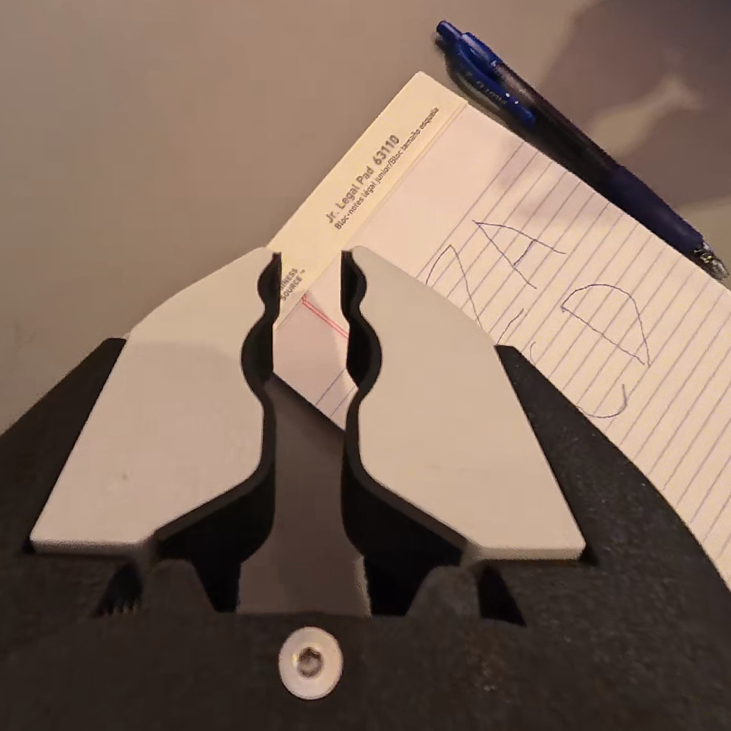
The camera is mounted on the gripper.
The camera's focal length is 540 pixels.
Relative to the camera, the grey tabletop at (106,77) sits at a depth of 7.3 in.
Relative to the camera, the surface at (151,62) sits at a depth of 7.4 in.
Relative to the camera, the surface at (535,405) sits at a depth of 3.5 in.
